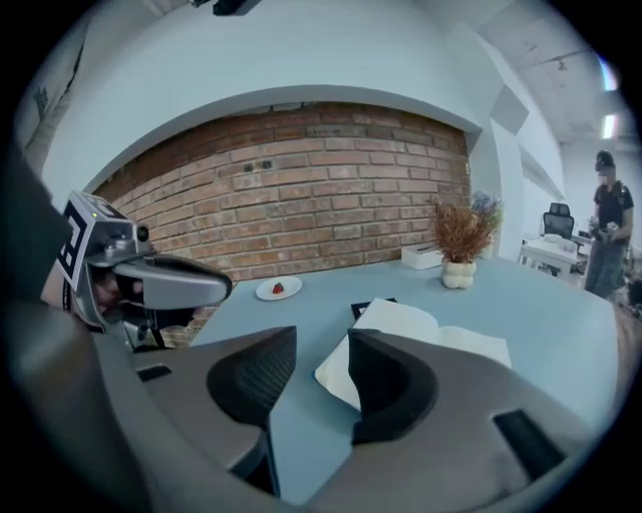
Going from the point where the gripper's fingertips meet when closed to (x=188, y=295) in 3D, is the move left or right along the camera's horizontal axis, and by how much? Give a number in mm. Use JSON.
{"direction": "left", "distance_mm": 105}

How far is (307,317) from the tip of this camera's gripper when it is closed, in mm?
261

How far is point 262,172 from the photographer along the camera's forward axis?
1.636 ft

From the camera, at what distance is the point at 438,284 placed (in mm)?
396

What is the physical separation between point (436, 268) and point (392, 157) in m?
0.481

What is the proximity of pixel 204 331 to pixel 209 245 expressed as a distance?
366 millimetres

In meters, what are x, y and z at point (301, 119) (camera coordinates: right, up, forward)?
(-0.077, 0.518, 0.461)

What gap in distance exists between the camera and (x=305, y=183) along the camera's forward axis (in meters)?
0.530

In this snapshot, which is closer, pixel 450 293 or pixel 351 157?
pixel 450 293

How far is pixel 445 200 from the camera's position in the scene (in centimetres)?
60.8

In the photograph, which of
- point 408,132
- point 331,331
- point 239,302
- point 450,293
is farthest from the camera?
point 408,132

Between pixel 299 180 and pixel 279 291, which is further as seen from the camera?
pixel 299 180

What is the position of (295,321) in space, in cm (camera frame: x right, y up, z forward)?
(-6.2, -15.7, 33.9)

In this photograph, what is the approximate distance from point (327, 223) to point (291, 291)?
28.5 cm

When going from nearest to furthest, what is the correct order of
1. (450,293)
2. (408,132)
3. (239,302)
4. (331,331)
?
(331,331), (450,293), (239,302), (408,132)

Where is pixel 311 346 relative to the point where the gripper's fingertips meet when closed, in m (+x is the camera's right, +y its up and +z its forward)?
(-0.012, -0.121, 0.156)

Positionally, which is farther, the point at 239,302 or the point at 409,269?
the point at 409,269

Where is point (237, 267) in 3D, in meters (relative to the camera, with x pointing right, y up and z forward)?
(-0.347, -0.049, 0.575)

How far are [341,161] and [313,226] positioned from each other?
0.904ft

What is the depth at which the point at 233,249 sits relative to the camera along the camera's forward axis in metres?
0.555

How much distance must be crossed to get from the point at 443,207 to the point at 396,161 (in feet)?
0.993

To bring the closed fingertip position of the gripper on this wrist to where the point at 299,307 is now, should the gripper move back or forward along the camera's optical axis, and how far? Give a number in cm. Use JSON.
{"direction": "forward", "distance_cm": 28.4}

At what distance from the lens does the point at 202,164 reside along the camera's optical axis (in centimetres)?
45.4

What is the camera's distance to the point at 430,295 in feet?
1.167

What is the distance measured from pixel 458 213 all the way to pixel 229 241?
0.786m

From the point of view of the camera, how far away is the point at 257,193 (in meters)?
0.516

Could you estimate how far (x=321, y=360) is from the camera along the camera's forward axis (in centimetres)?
23.0
